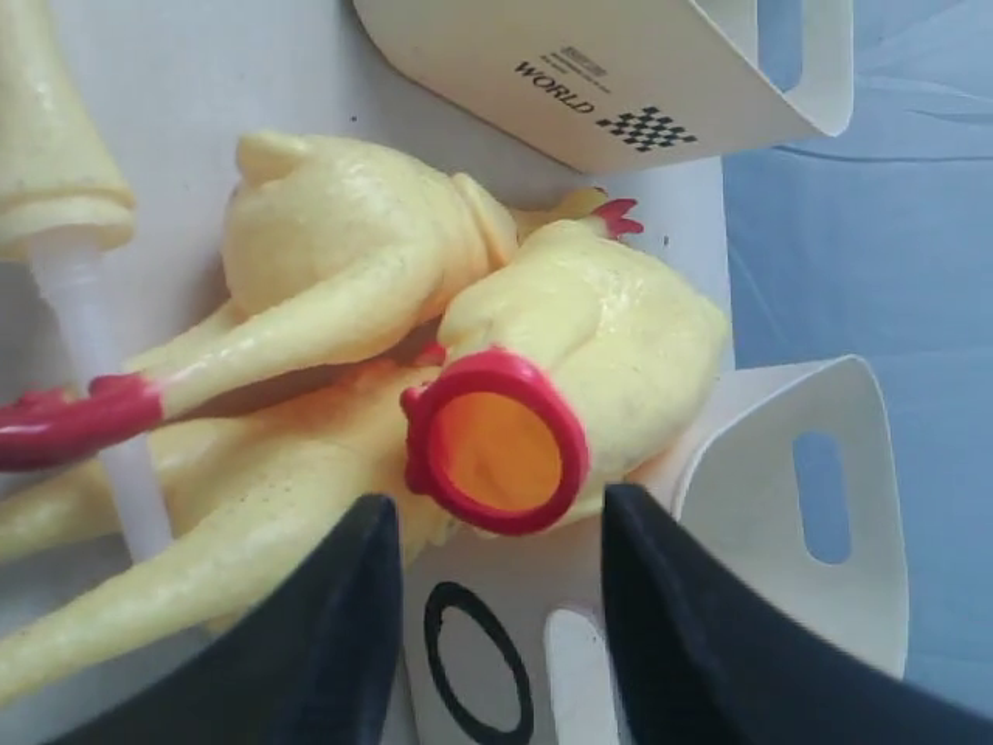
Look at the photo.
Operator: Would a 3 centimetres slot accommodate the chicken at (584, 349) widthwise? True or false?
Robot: False.
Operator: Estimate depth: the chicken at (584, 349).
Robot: I'd say 0.208 metres.
